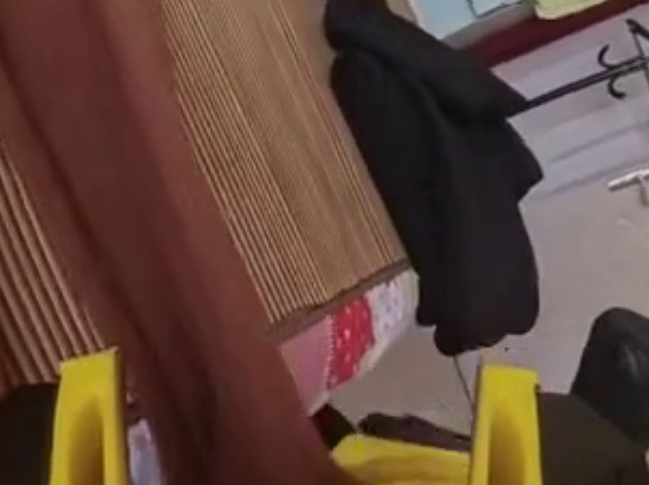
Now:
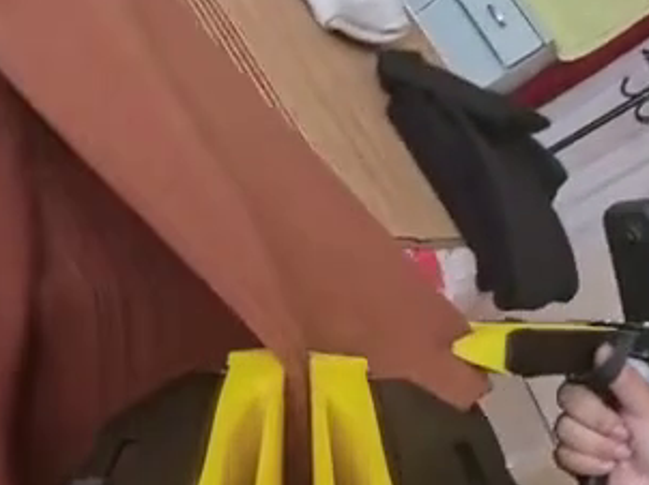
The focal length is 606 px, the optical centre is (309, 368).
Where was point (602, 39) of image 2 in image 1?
[588, 2]
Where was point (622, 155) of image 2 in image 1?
[586, 124]
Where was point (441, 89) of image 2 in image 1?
[404, 54]
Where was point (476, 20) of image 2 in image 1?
out of view
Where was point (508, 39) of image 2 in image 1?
out of view
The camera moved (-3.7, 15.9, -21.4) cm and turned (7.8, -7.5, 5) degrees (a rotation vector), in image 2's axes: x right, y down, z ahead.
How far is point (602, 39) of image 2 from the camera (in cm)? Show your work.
In image 1: (588, 2)
Lens distortion: too large to triangulate
Estimated depth ~ 220.6 cm
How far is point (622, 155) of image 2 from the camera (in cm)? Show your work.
In image 1: (586, 124)
Lens distortion: too large to triangulate
Estimated depth ~ 256.7 cm
